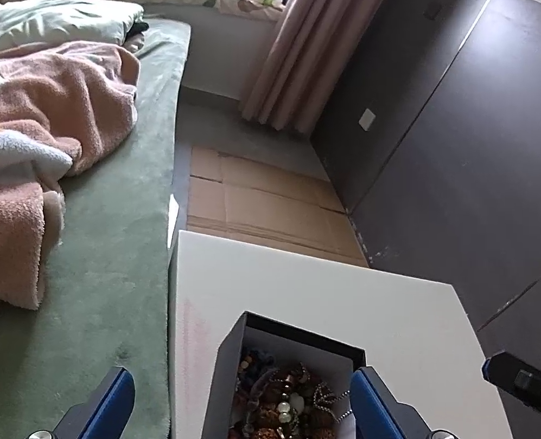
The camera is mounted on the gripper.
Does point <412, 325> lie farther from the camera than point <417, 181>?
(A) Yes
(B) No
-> (B)
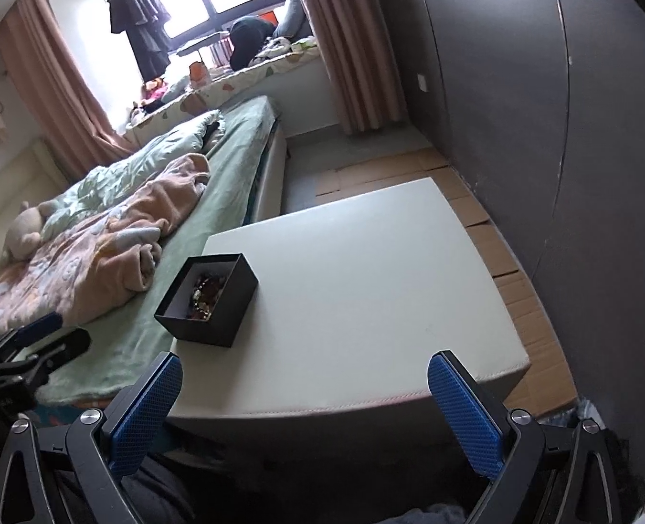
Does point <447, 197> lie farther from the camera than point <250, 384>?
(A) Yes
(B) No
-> (A)
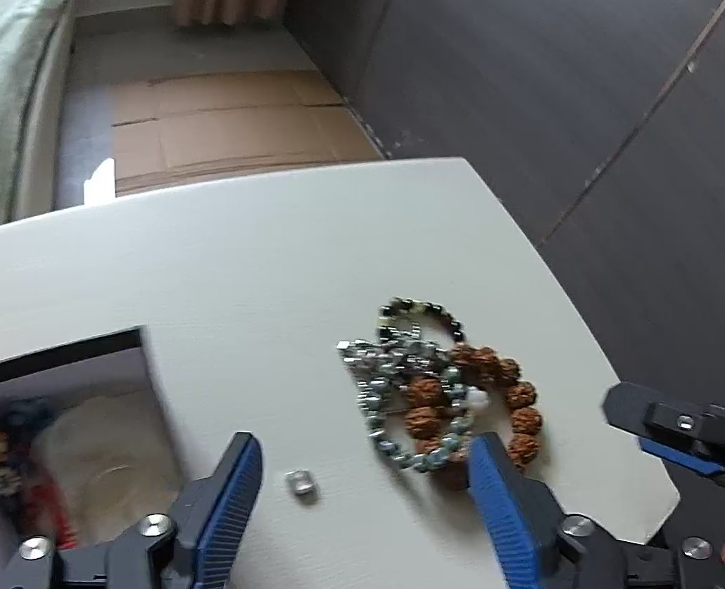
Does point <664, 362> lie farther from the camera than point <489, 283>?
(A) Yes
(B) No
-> (A)
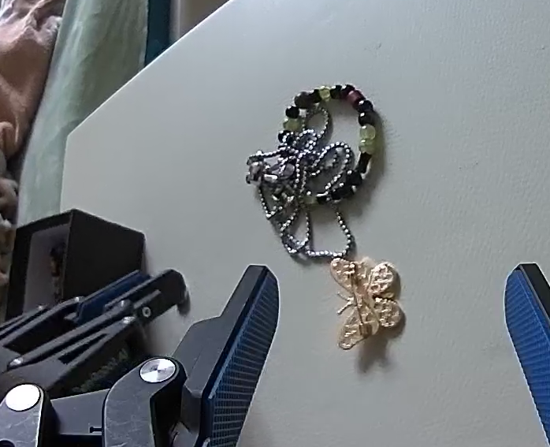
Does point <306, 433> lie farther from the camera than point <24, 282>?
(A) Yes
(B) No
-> (B)
